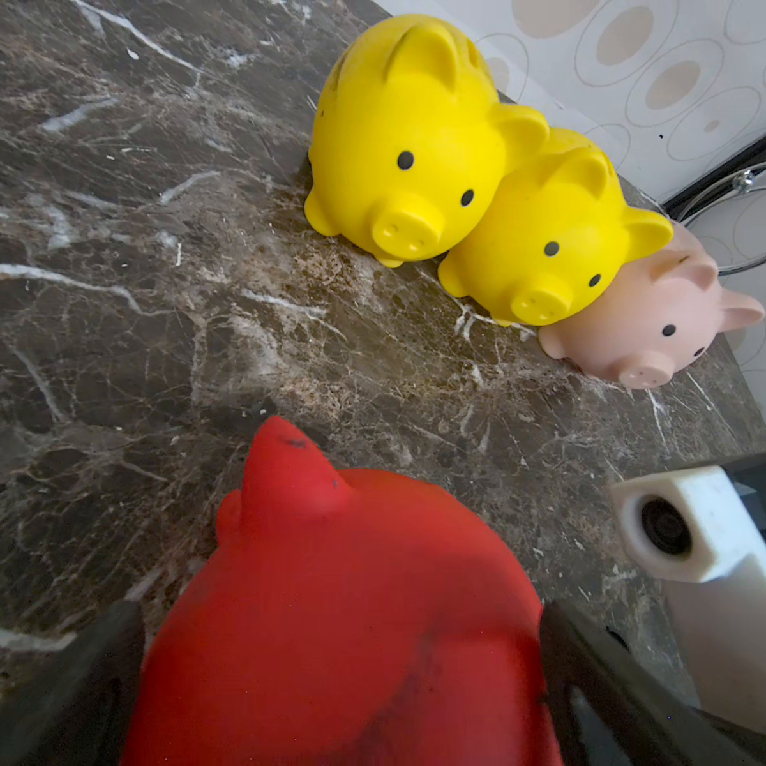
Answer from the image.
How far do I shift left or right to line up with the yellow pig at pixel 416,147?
35 mm to the right.

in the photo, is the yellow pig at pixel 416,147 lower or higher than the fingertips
Higher.

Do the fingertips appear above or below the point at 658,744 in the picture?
Above.

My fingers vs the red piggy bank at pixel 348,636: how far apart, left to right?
2 mm to the right.

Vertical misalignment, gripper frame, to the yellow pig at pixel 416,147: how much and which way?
89 mm up.

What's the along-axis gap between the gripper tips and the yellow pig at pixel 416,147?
152 mm.

